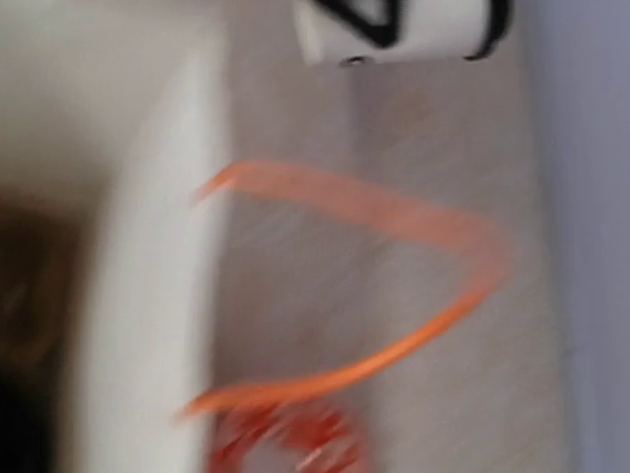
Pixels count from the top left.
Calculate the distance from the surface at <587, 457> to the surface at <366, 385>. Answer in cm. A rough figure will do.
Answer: 26
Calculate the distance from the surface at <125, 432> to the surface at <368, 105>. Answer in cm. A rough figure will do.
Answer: 43
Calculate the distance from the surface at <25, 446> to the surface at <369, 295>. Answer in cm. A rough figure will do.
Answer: 33
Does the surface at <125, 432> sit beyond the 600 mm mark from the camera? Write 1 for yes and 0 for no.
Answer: 0
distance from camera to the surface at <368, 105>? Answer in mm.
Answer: 633
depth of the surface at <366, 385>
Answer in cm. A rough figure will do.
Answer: 55
